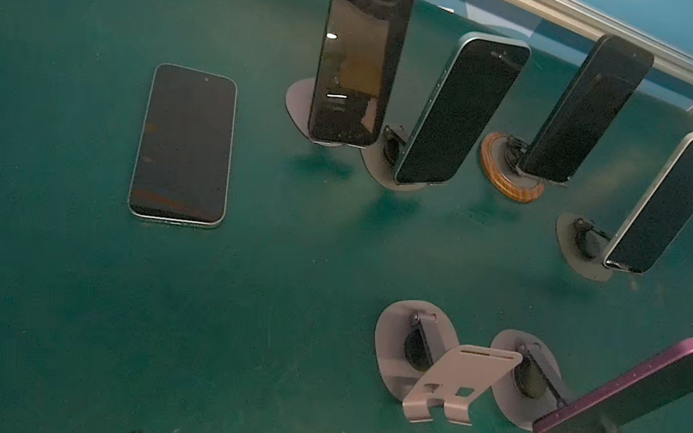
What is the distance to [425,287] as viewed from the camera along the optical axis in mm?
393

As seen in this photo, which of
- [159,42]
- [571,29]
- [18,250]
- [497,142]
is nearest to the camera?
[18,250]

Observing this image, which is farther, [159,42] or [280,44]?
[280,44]

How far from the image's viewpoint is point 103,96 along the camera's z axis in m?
0.359

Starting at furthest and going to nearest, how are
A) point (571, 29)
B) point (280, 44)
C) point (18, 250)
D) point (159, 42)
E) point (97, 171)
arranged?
point (571, 29) > point (280, 44) > point (159, 42) > point (97, 171) > point (18, 250)

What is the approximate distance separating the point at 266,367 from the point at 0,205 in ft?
0.678

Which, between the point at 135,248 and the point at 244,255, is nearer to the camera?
the point at 135,248

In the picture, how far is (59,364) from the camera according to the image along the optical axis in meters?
0.274

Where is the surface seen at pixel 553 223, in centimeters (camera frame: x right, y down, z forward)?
(24.5, 0.9, 49.4)

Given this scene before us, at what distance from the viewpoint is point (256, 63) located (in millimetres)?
435

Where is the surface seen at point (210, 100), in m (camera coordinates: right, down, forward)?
(-0.121, -0.097, 0.388)

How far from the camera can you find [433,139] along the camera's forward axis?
0.370 m

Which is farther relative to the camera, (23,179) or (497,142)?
(497,142)

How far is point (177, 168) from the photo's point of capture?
0.349m

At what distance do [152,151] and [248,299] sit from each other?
0.444 feet

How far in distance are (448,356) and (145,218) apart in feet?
0.781

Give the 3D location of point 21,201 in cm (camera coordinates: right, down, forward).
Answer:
(-22.2, -1.0, 30.4)

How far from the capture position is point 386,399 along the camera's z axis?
336 millimetres

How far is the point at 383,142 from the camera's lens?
0.450 metres

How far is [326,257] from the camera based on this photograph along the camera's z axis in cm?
37.0

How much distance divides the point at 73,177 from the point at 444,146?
0.966ft

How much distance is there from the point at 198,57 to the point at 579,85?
1.197 ft

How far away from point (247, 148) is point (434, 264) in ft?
0.656
